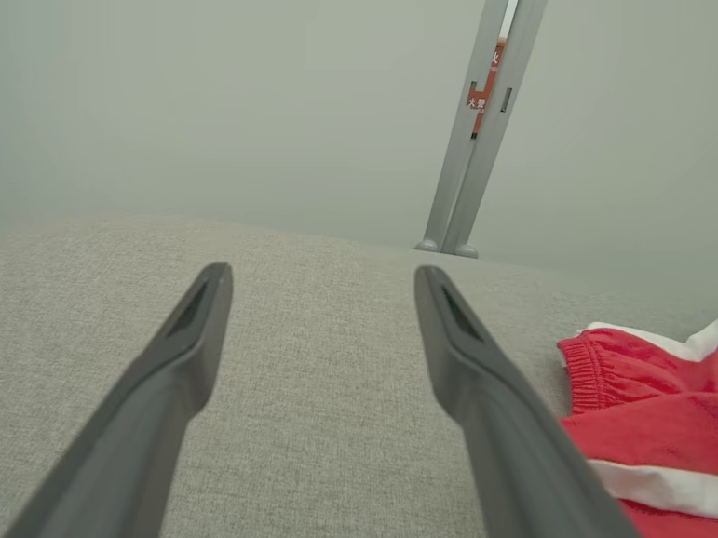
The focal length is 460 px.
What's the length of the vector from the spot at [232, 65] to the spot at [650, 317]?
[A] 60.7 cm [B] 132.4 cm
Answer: A
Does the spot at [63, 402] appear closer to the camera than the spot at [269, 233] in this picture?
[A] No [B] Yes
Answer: B
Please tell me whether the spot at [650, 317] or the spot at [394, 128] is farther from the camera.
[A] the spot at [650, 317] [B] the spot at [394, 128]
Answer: B
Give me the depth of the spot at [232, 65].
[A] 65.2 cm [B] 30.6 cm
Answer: A
